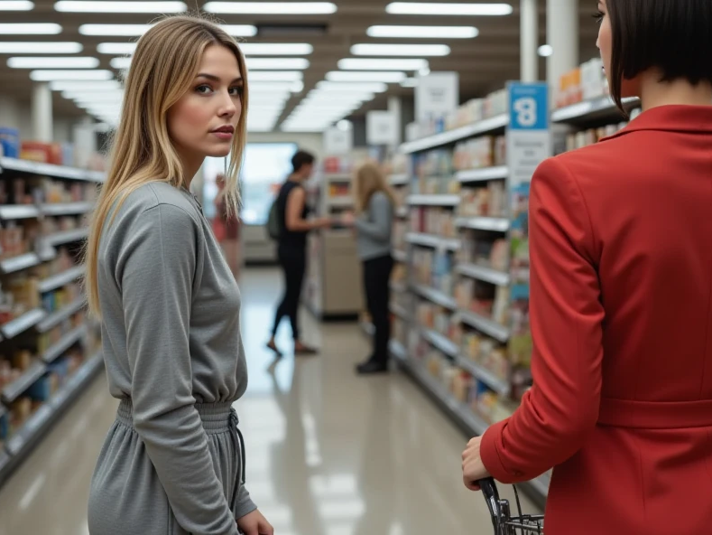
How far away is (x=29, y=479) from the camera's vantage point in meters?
4.83

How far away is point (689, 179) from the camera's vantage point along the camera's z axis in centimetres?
117

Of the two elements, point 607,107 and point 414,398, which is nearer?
point 607,107

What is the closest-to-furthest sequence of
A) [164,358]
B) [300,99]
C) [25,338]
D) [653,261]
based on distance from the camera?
[653,261]
[164,358]
[25,338]
[300,99]

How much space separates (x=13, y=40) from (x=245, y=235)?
9957mm

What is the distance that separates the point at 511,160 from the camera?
15.3 feet

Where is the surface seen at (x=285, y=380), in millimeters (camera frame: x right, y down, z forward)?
(-609, 975, 7331)

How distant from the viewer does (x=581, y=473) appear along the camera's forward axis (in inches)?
48.5

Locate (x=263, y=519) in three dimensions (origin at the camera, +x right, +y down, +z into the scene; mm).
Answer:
(-192, 525, 1768)

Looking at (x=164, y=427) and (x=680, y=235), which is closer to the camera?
(x=680, y=235)

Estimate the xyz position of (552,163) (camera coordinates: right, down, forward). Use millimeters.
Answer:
(278, -148, 1177)

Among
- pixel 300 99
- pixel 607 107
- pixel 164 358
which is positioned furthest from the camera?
pixel 300 99

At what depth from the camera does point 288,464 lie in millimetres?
4966

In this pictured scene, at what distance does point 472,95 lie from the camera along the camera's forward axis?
17.1m

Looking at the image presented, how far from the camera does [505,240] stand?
16.0 feet

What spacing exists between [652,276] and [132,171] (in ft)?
2.98

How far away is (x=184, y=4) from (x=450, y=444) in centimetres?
571

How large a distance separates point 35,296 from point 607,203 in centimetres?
539

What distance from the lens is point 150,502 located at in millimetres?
1452

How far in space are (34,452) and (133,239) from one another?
4.51 metres

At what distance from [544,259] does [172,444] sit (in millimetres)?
659

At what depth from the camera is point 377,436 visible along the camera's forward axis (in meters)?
5.53

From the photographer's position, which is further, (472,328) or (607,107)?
(472,328)
